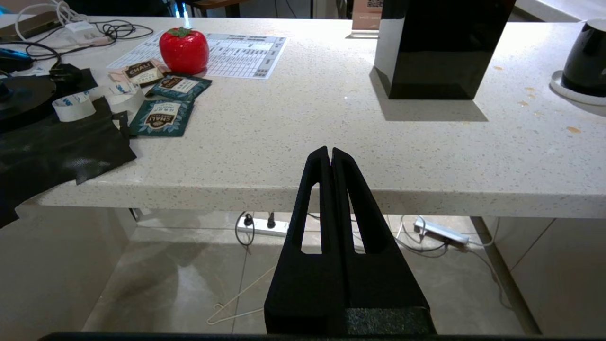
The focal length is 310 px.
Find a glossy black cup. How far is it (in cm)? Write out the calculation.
Location: (583, 78)
Opposite edges: (583, 26), (583, 93)
Apparent size = 93 - 26 = 67 px
True size ≈ 9.5 cm
Distance = focal length * true size / apparent size = 310 * 9.5 / 67 = 44.0 cm
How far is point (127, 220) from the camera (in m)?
1.342
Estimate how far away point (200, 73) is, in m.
0.517
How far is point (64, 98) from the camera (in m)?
0.387
